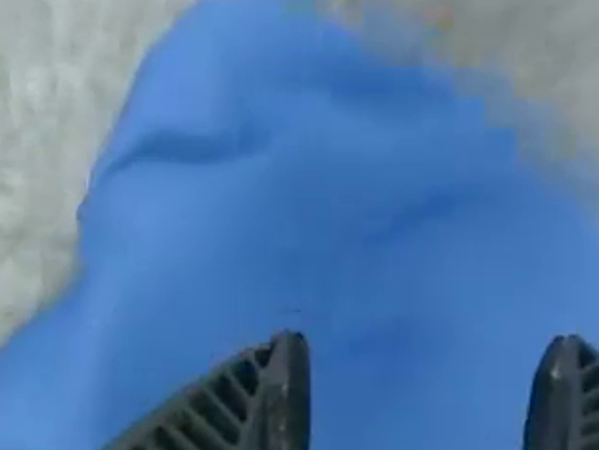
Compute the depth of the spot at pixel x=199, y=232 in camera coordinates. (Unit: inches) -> I'd say 6.1 in.
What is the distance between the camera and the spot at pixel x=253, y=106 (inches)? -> About 6.3 in.
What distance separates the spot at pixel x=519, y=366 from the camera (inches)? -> 7.7 in or so.
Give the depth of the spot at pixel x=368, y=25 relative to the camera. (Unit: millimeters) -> It's roughly 207 mm from the lens.
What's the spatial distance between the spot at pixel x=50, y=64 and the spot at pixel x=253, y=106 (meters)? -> ~0.062 m
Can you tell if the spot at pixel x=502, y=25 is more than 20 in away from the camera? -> No.
